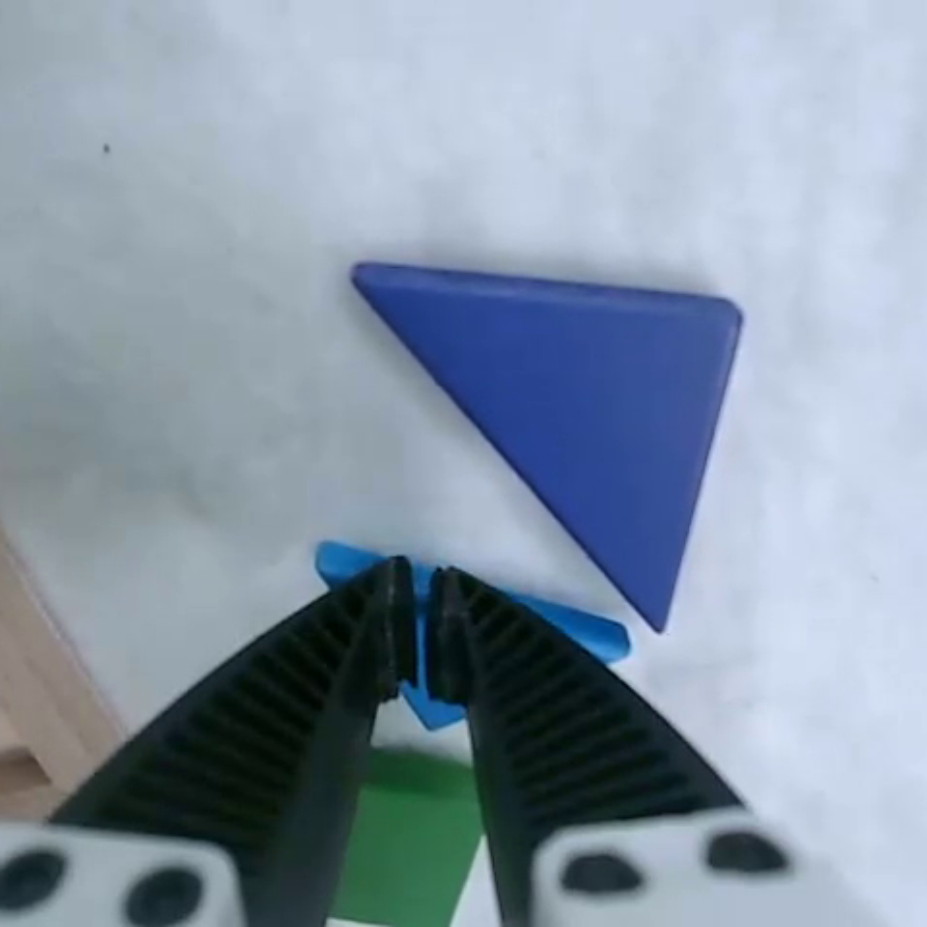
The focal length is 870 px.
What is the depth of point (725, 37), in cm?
9.3
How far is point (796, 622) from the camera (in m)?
0.13
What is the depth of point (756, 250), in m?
0.10
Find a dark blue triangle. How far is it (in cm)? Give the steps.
Location: (578, 398)
Endpoints: (502, 455), (686, 294)
Apparent span = √((686 - 502)² + (455 - 294)²) = 244 px
True span ≈ 2.9 cm
Depth = focal length × true span / apparent span = 870 × 2.9 / 244 = 10.3 cm
